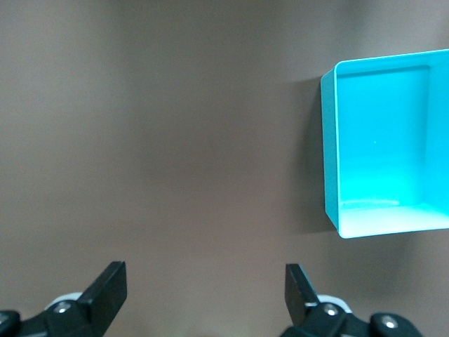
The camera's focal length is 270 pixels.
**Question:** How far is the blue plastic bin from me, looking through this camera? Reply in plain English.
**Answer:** Around 566 mm.

